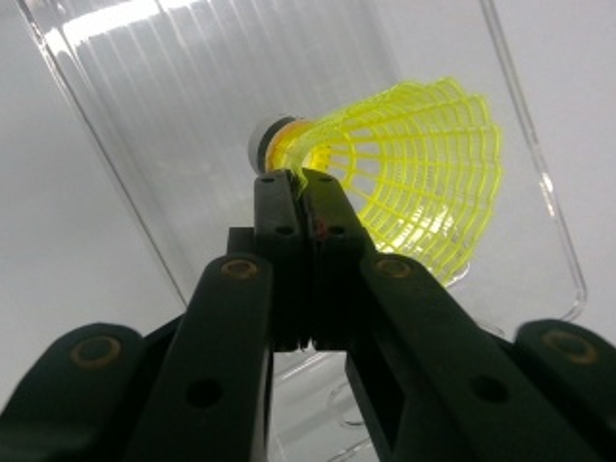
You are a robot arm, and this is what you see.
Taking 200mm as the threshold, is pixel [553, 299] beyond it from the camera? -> Yes.
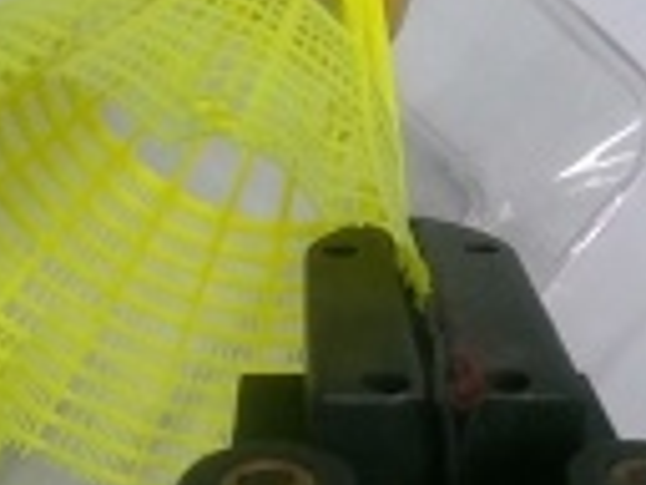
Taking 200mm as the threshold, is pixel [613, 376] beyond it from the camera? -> Yes.
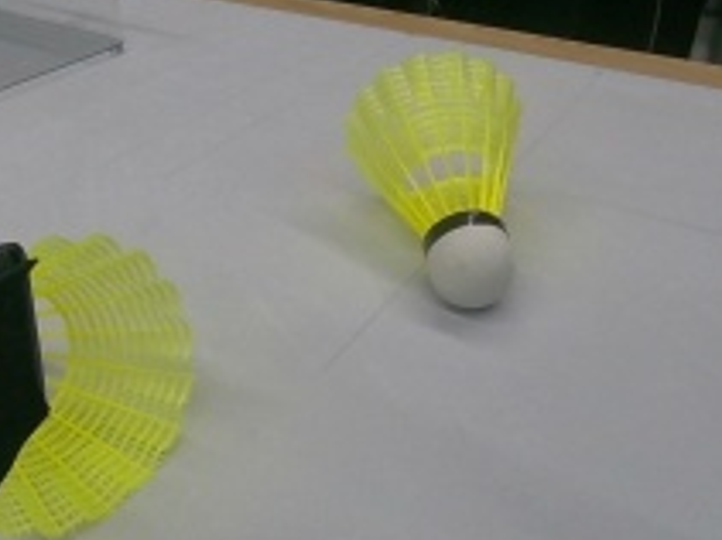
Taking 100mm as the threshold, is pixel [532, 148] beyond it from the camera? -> Yes.
